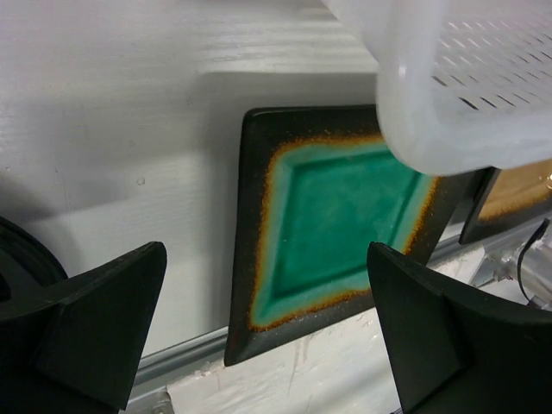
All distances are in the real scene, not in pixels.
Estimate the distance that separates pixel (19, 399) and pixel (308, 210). 17.0 cm.
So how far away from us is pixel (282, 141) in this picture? 16.6 cm.
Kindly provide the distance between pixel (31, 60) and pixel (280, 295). 20.5 cm.
